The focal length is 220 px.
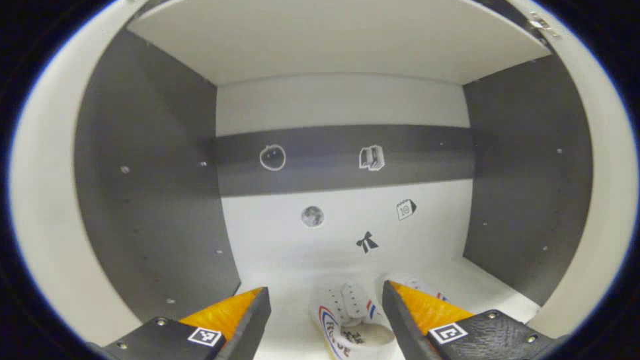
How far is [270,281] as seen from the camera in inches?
12.59

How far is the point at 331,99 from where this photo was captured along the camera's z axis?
303mm

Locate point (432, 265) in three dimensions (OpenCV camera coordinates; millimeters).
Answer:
(220, 191, 341)

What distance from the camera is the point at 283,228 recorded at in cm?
31.7

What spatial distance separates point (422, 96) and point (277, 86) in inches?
9.59

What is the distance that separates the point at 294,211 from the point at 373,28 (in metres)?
0.305

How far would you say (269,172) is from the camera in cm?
30.5

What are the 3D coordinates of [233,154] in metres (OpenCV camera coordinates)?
(-0.130, -0.043, 0.296)

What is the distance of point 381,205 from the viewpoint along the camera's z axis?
323 mm

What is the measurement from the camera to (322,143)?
1.003ft

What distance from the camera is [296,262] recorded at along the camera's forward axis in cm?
32.2

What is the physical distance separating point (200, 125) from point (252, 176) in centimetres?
11.6

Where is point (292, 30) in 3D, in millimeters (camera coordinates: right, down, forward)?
(-31, -191, 178)

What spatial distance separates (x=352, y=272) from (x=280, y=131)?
0.285m

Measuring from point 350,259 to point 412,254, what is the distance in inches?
4.57

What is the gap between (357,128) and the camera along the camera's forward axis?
305mm

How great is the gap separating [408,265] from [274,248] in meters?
0.243

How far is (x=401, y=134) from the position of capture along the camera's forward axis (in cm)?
31.1
